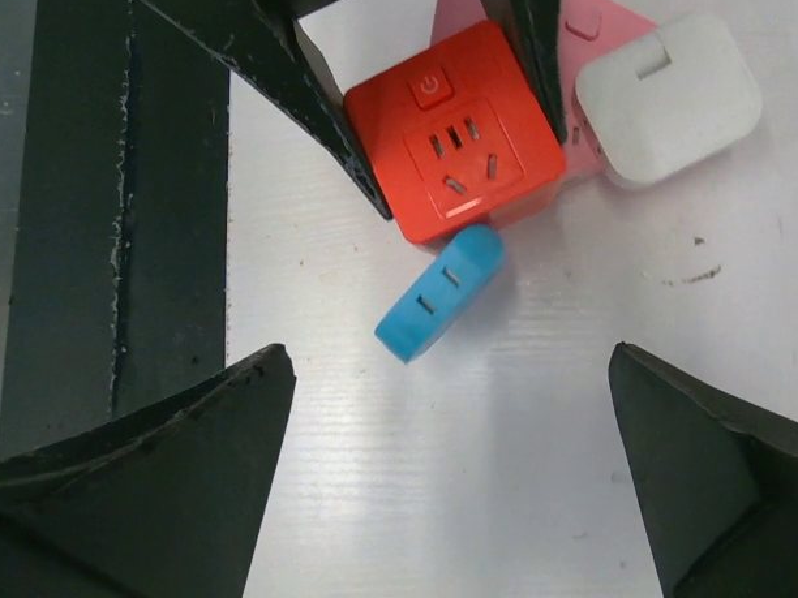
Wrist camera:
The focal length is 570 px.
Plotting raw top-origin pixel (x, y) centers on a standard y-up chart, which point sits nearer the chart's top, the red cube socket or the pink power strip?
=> the red cube socket
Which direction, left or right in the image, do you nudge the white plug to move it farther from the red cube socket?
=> right
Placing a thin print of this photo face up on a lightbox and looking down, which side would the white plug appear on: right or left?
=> right
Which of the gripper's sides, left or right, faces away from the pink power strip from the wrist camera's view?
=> left
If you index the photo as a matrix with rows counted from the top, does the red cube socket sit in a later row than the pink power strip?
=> yes
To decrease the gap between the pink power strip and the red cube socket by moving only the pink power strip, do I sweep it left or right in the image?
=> left
